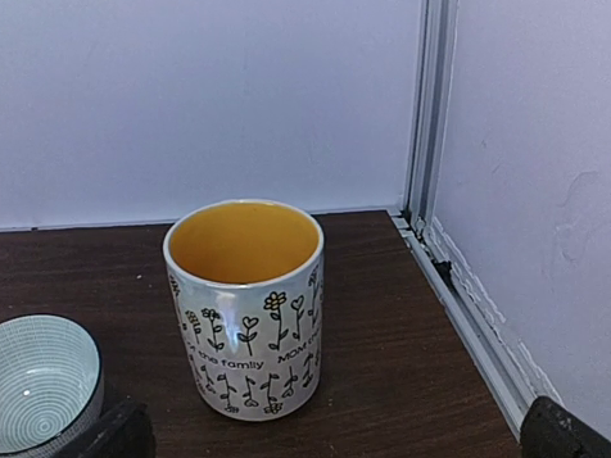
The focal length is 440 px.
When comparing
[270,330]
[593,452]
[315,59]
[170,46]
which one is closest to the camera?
[593,452]

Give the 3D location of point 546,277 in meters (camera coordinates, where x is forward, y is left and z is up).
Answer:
(0.311, -0.192, -0.042)

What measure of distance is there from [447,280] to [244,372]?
279mm

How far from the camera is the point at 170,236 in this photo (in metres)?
0.23

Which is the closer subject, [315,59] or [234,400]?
[234,400]

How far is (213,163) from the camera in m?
0.48

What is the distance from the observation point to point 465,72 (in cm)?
40.1

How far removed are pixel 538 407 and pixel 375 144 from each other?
17.07 inches

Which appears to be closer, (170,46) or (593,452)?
(593,452)

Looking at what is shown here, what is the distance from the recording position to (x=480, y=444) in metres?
0.24

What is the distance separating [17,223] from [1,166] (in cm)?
8.0

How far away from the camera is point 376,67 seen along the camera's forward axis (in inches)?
17.60

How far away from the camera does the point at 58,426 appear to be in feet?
0.77

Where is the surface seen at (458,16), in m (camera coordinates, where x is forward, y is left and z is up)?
(0.391, -0.157, 0.218)

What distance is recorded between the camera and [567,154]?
0.895 feet

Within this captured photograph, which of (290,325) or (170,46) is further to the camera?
(170,46)

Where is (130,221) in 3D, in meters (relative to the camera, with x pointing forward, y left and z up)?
(0.501, 0.213, 0.007)

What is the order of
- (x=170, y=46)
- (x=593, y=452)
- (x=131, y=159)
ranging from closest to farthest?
1. (x=593, y=452)
2. (x=170, y=46)
3. (x=131, y=159)

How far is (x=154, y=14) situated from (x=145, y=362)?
12.97 inches

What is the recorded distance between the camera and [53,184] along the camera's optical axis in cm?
46.5

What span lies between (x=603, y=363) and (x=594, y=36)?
0.22 m

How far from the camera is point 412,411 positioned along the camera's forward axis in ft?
0.89

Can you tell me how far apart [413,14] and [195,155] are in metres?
0.29
